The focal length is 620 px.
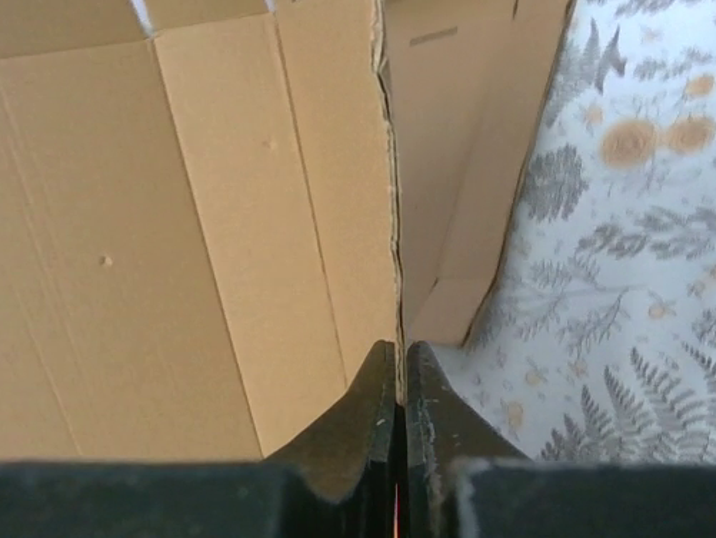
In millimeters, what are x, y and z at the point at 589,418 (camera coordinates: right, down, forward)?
(139, 89, 359)

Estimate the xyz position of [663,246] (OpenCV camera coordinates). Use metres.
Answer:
(0.190, -0.014, 0.370)

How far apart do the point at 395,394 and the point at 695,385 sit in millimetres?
286

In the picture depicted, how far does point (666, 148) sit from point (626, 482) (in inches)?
16.60

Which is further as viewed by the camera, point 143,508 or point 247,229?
point 247,229

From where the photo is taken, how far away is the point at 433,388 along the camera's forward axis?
10.9 centimetres

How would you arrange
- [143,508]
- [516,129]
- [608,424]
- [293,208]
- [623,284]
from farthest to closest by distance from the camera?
[516,129] → [623,284] → [608,424] → [293,208] → [143,508]

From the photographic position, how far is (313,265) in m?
0.215

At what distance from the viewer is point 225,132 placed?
0.698 feet

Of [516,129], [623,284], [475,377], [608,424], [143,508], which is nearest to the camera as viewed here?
[143,508]

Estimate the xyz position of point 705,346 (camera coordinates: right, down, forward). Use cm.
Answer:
(19.5, 4.4, 33.1)

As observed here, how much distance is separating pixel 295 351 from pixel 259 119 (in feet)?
0.267

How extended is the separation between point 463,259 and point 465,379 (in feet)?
0.293

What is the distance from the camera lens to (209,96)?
211 millimetres

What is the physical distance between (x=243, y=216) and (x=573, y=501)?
0.642 feet

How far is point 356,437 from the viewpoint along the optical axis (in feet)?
0.287

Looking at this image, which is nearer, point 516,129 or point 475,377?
point 475,377

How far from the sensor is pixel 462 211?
18.84 inches

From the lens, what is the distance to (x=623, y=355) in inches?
14.20

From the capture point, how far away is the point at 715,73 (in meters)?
0.394

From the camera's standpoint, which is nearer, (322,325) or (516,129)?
(322,325)

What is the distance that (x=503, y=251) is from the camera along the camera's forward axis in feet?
1.473

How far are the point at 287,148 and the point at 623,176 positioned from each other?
0.287 m
